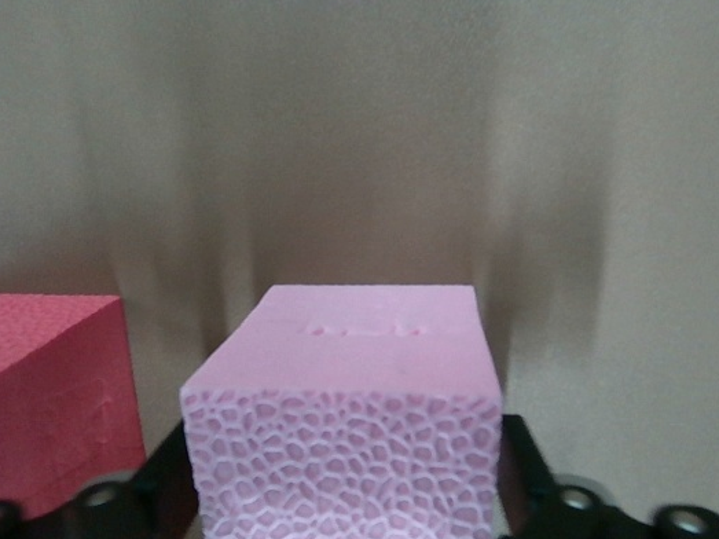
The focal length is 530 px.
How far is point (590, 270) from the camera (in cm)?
15.1
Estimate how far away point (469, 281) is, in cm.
15.5
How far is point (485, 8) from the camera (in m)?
0.136
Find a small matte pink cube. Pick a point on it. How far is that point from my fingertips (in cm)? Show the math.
Where the fingertips would meet: pixel (354, 449), depth ≈ 16.4 cm
Small matte pink cube: pixel (343, 420), depth ≈ 10.6 cm
Ahead = object depth - fingertip depth = 10.6 - 16.4 = -5.8 cm
Right of the fingertips ≈ 0.1 cm
Down from the fingertips ≈ -2.8 cm
Distance = √(ahead² + right² + down²) = √((-5.8)² + 0.1² + (-2.8)²) = 6.4 cm
